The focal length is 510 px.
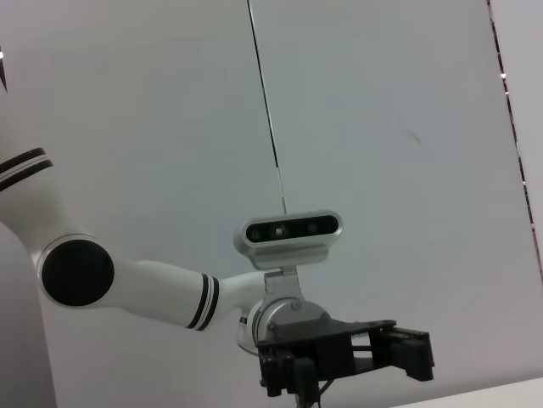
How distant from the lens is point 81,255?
1.427 ft

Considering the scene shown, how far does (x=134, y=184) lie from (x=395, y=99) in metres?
0.436

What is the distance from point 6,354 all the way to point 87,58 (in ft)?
2.038

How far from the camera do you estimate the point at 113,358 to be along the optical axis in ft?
2.519

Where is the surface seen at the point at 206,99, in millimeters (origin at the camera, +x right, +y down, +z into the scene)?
(-111, -166, 811)

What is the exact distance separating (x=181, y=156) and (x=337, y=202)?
256 mm

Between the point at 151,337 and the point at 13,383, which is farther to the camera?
the point at 13,383

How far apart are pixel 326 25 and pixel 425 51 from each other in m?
0.167

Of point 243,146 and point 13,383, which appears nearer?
point 243,146

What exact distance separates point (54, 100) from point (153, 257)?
28.3 cm

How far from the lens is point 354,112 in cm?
82.9

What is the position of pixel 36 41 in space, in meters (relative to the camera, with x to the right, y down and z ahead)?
(-0.370, -0.252, 0.798)

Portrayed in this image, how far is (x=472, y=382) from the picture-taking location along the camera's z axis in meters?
0.799

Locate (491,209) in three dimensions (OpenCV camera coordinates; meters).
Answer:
(0.344, 0.007, 0.830)

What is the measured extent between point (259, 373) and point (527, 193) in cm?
51.2

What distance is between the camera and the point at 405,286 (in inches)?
31.97

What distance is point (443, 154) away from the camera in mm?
833

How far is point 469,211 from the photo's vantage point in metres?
0.828

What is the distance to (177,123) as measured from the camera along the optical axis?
805 mm

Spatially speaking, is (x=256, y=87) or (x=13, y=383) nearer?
(x=256, y=87)

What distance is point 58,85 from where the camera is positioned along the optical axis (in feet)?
2.610
